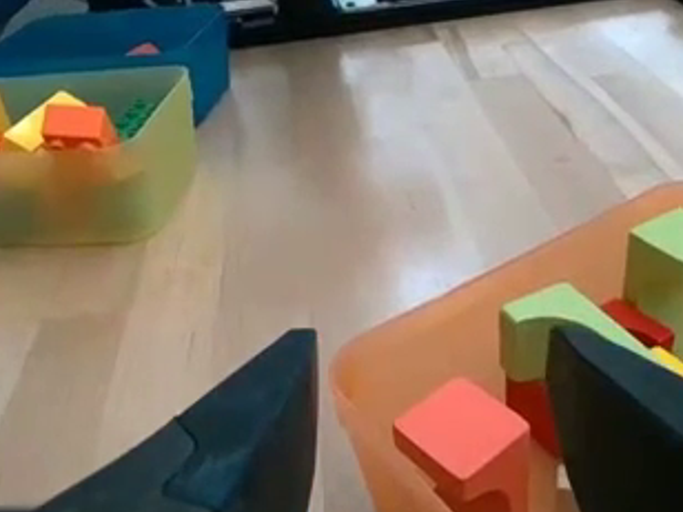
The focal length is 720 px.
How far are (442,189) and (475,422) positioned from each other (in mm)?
239

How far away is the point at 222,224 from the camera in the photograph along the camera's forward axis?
0.422 meters

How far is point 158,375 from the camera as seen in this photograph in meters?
0.327

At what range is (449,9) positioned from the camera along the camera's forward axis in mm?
705

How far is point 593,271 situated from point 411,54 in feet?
1.255

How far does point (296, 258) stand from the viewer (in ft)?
1.272

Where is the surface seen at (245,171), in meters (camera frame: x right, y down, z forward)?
(-0.063, -0.055, 0.473)

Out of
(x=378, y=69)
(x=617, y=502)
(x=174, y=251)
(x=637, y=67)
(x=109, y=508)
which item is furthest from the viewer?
(x=378, y=69)

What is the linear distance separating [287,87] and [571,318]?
40.3 centimetres

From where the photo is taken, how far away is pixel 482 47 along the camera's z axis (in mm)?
621

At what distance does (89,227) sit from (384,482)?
0.879 ft

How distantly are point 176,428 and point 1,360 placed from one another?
0.306 m

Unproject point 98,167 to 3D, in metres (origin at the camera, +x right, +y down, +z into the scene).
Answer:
(-0.134, -0.049, 0.401)

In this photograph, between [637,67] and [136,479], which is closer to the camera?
[136,479]

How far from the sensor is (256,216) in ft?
1.402

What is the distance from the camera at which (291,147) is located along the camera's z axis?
498 mm

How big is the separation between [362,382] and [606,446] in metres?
0.170

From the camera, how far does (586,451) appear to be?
90 millimetres

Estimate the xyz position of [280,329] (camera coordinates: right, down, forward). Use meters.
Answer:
(-0.029, 0.035, 0.344)

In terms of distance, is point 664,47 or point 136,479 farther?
point 664,47

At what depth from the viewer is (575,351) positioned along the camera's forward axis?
9.3 centimetres

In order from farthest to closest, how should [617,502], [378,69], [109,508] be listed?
[378,69], [617,502], [109,508]

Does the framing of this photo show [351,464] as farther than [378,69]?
No
